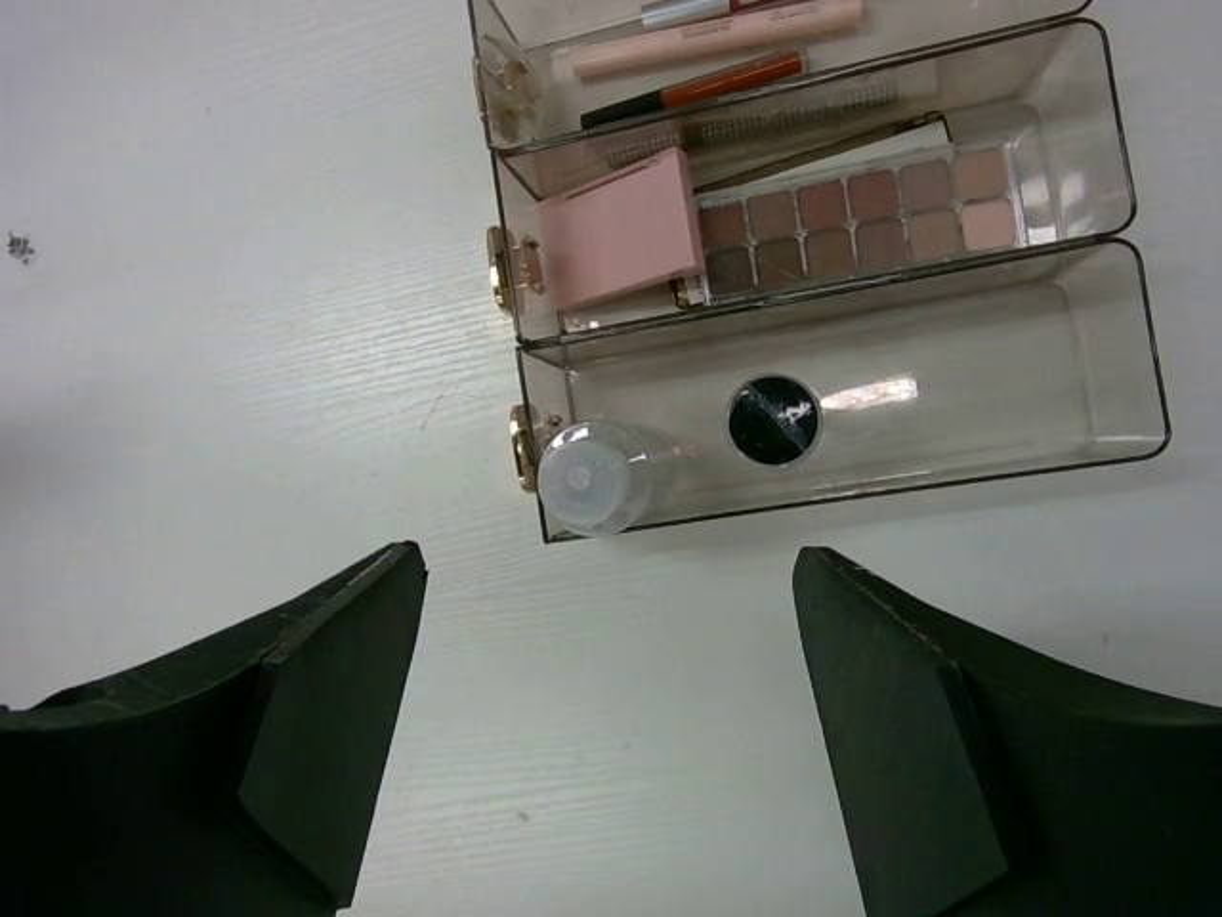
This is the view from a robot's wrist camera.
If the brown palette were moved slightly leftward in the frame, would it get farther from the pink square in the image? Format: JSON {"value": "no"}
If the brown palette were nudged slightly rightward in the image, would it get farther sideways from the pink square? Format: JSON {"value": "yes"}
